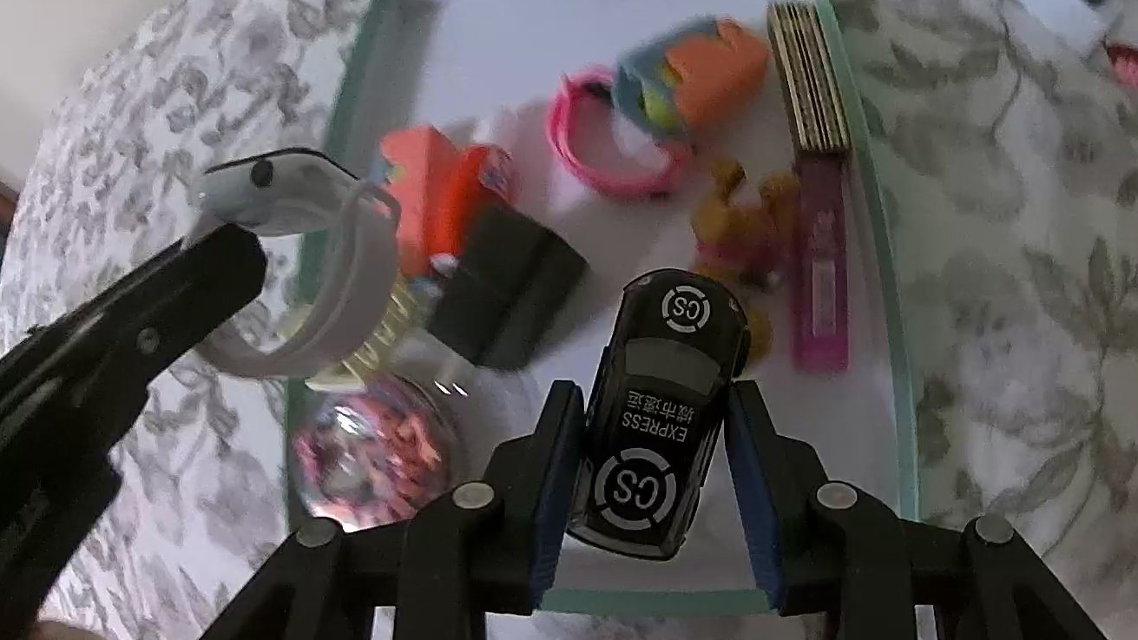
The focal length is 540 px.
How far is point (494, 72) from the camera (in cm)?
24.6
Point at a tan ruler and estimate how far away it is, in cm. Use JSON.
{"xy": [806, 76], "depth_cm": 20.5}
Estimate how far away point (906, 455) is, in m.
0.150
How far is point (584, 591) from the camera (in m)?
0.158
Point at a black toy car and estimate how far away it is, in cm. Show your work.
Pixel: (656, 415)
Edges: (591, 393), (718, 434)
Span in pixels = √((718 - 591)² + (434 - 393)²) = 133 px
True span ≈ 3.0 cm
Depth = focal length · true span / span in pixels = 540 · 3.0 / 133 = 12.2 cm
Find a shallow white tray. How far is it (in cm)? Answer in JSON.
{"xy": [894, 338], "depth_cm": 16.3}
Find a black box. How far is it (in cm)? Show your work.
Pixel: (513, 286)
Edges: (460, 354), (543, 226)
Span in pixels = √((543 - 460)² + (354 - 226)²) = 153 px
True span ≈ 5.0 cm
Depth = focal length · true span / span in pixels = 540 · 5.0 / 153 = 17.6 cm
